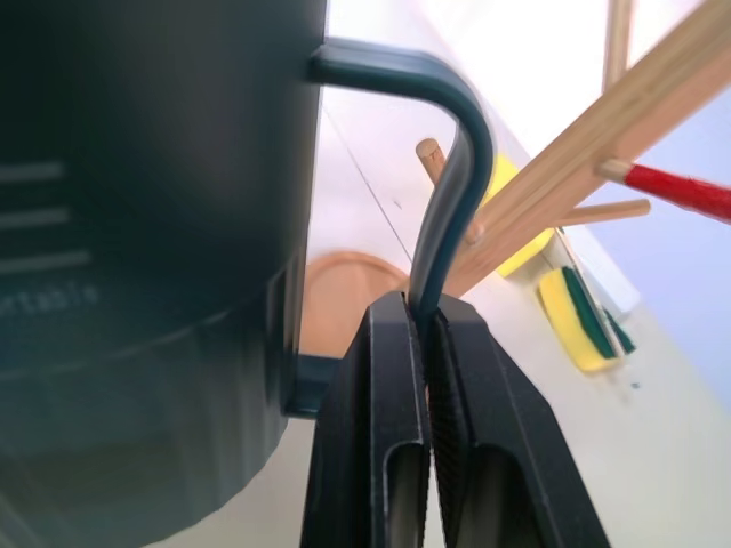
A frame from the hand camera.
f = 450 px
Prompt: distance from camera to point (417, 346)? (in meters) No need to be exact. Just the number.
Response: 0.07

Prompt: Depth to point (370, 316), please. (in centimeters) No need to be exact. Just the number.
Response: 8

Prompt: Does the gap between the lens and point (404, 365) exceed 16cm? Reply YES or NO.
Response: NO

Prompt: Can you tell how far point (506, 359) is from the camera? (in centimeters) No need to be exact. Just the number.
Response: 7

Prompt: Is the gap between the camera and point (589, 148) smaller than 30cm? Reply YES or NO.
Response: YES

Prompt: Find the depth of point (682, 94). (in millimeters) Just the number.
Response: 155

